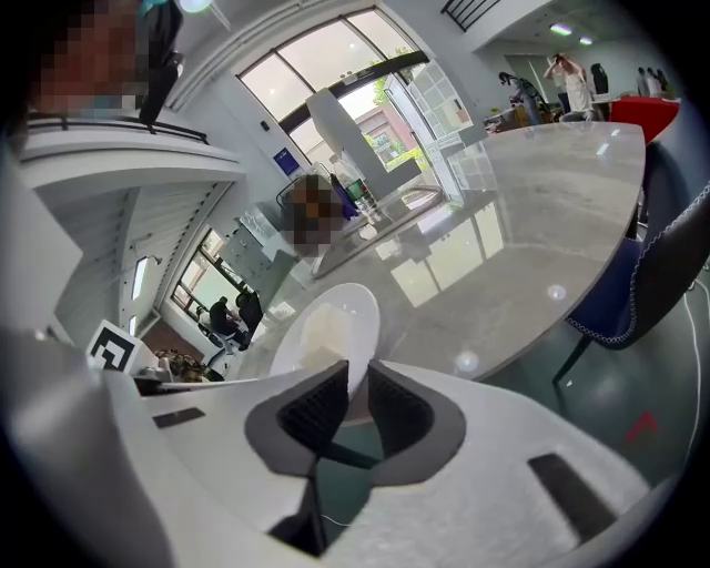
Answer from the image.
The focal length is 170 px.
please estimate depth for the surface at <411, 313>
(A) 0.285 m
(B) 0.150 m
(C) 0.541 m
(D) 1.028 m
B
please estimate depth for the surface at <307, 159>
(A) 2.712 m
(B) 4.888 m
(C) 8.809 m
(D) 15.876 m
A
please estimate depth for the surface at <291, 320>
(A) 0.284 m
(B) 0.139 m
A
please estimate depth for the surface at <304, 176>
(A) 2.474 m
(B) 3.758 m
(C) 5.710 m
A
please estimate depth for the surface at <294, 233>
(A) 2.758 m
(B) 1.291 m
A
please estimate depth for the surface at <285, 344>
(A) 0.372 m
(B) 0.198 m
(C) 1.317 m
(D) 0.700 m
B
